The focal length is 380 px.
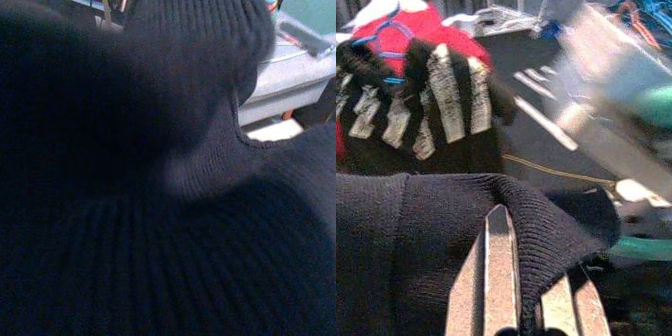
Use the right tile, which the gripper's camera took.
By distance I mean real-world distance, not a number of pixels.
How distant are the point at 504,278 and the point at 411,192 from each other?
1.86 inches

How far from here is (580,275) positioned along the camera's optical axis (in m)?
0.077

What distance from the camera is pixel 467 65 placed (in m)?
0.668

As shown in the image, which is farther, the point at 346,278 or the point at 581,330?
the point at 346,278

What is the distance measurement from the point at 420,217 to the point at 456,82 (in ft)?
1.959

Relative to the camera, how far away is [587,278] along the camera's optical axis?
0.077 metres

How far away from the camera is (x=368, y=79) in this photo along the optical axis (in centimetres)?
67.4

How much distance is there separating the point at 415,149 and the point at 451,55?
0.191 meters

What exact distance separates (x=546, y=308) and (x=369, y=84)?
0.688 metres

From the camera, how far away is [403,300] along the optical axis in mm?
100

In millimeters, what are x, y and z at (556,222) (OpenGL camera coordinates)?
(12, -13, -89)

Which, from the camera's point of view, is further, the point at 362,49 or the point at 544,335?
the point at 362,49

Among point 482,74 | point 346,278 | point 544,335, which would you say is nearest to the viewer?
point 544,335

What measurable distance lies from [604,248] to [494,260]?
0.089 feet

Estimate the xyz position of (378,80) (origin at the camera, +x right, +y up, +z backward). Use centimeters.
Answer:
(-22.7, 15.9, -66.9)

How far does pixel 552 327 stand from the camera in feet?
0.215

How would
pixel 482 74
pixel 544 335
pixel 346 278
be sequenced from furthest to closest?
pixel 482 74
pixel 346 278
pixel 544 335

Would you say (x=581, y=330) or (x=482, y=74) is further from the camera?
(x=482, y=74)

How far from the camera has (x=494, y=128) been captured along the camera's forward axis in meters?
0.720

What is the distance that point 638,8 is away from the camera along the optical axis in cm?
70.0

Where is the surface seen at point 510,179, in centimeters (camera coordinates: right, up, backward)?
(0.2, -0.3, -10.5)

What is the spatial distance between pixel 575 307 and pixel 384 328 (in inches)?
2.23

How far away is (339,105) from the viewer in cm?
68.1
